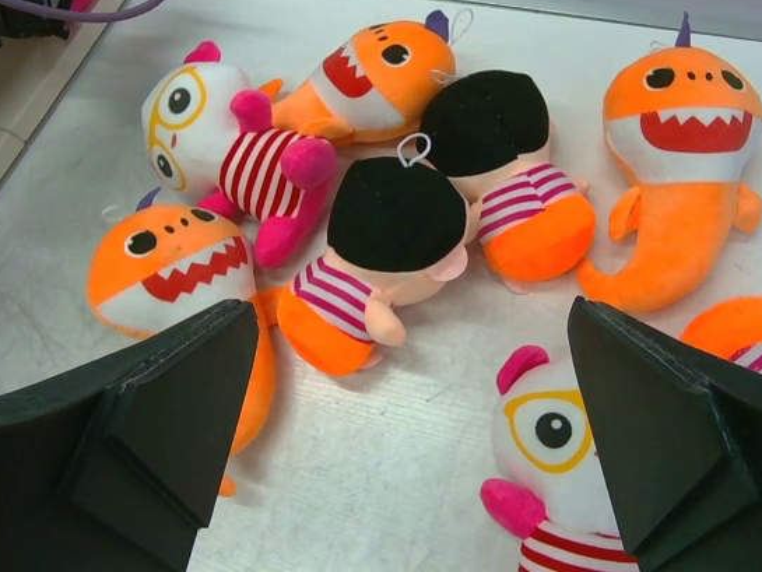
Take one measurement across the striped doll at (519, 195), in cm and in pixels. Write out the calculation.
Physical span ≈ 17.1 cm
Edge pixels: (460, 80), (559, 274)
Apparent span = √((559 - 460)² + (274 - 80)²) = 218 px
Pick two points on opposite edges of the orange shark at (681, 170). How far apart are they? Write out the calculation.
Physical span ≈ 19.7 cm
Edge pixels: (660, 306), (700, 49)
Apparent span = √((700 - 660)² + (306 - 49)²) = 260 px
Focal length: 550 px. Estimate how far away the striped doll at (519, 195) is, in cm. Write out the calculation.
Distance = focal length × physical span / apparent span = 550 × 17.1 / 218 = 43.1 cm
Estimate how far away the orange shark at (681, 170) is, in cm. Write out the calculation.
Distance = focal length × physical span / apparent span = 550 × 19.7 / 260 = 41.7 cm
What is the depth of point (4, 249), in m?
0.531
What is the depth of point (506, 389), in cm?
36.5
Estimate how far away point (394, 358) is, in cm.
43.6
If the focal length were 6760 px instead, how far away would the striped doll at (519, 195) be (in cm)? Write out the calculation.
Distance = focal length × physical span / apparent span = 6760 × 17.1 / 218 = 530.3 cm
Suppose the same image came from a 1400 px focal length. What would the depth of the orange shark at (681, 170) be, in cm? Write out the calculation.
Distance = focal length × physical span / apparent span = 1400 × 19.7 / 260 = 106.1 cm
